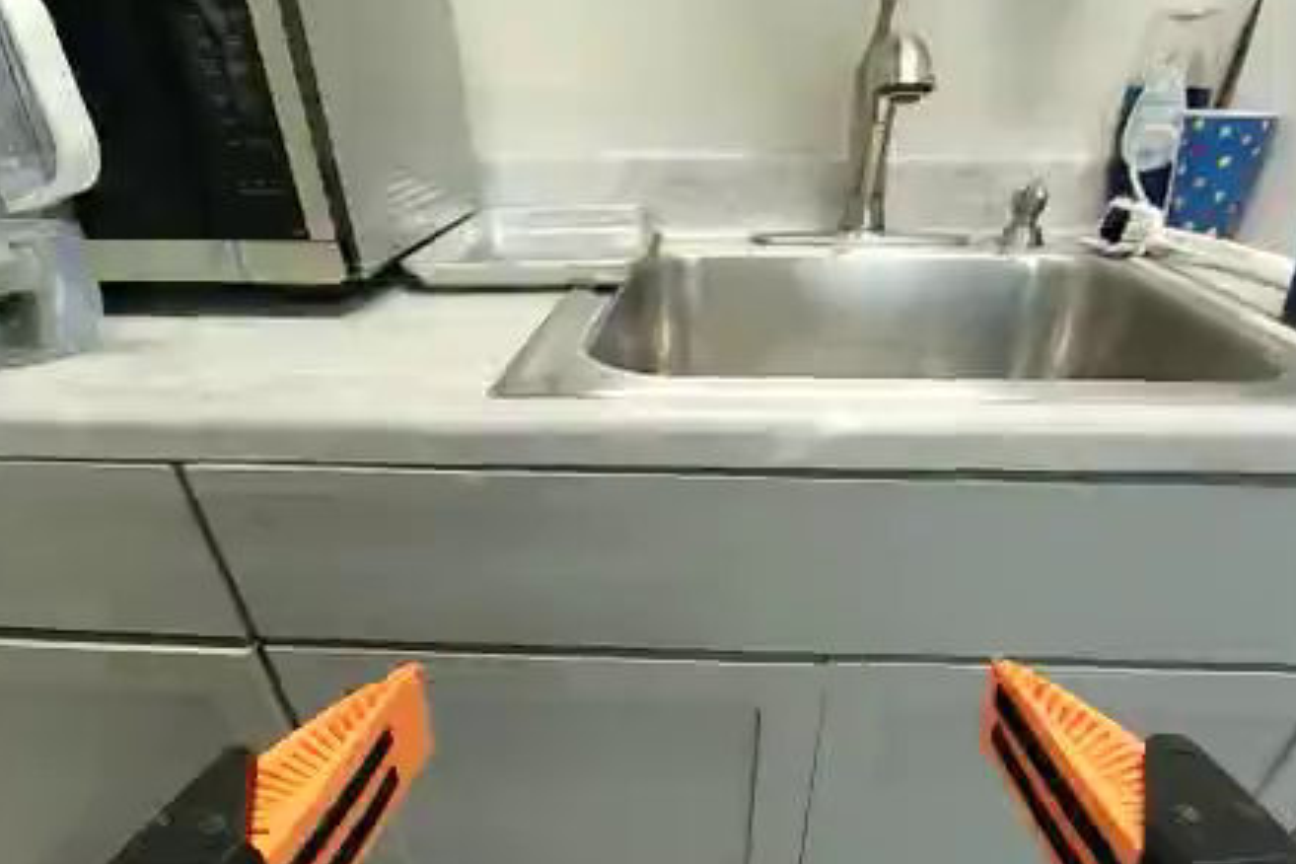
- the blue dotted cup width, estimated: 3.2 inches.
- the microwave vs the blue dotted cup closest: The microwave.
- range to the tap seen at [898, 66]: 23.8 inches.
